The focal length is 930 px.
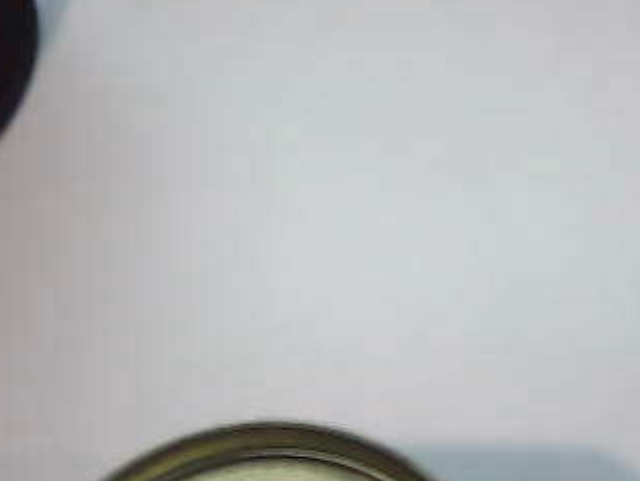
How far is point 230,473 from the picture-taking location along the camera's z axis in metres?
0.100

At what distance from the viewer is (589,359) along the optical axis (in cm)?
15.2

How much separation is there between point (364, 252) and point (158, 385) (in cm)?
4.3

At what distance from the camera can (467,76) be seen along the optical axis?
0.180 metres

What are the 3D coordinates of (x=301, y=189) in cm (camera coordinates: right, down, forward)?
(-0.3, -1.0, 17.3)

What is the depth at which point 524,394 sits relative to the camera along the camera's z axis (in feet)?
0.495

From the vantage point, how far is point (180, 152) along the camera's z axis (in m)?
0.180

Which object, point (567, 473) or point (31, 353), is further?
point (31, 353)

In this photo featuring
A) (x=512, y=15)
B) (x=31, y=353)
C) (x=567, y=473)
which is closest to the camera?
(x=567, y=473)

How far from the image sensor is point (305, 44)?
189 millimetres

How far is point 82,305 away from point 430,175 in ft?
0.221

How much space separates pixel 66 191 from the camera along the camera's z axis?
0.179m

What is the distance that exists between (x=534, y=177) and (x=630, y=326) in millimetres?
32

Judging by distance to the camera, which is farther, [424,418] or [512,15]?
[512,15]

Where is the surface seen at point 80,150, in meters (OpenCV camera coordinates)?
(-0.047, -0.018, 0.183)

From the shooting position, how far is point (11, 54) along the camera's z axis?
19.1cm

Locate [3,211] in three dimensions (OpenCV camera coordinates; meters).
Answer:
(-0.060, -0.005, 0.179)

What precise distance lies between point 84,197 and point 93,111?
20 mm

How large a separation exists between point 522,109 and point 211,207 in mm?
62

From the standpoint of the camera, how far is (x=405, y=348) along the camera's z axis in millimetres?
157

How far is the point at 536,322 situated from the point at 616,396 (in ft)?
0.057

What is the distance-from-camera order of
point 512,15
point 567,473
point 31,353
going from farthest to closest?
1. point 512,15
2. point 31,353
3. point 567,473

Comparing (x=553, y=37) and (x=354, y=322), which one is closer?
(x=354, y=322)
